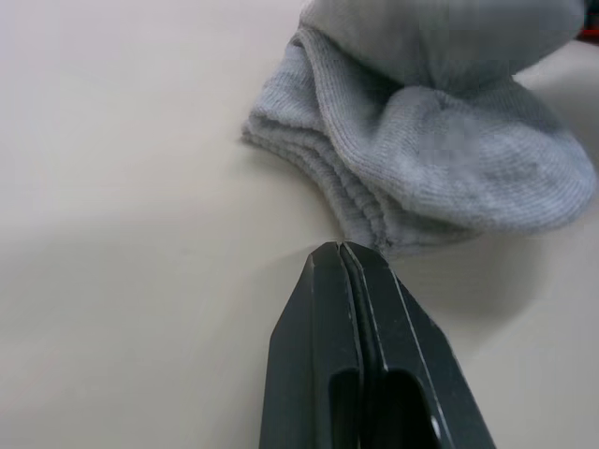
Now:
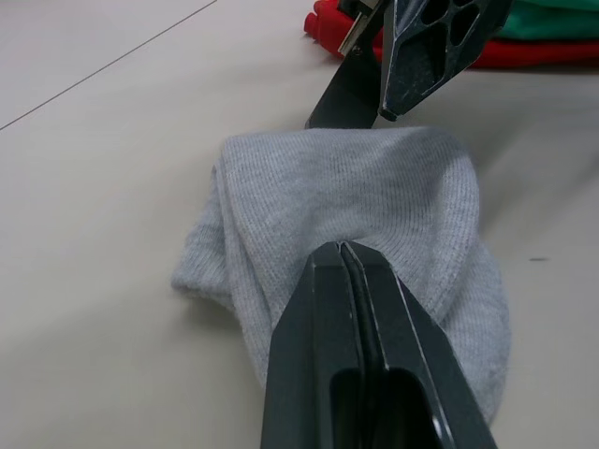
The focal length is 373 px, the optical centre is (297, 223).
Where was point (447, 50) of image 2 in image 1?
out of view
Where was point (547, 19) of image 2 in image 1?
out of view
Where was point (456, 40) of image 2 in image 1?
out of view
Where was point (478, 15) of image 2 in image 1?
out of view
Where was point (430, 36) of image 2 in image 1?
out of view
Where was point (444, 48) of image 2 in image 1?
out of view
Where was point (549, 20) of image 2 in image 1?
out of view
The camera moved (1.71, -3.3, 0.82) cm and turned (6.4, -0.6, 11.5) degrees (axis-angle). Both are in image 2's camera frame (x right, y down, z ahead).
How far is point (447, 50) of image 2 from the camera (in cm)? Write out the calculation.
Same point in image 1: out of view, so can't triangulate
Depth by eye ~ 10.0 cm
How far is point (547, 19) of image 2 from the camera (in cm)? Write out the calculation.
Same point in image 1: out of view, so can't triangulate
Depth by eye ~ 22.5 cm
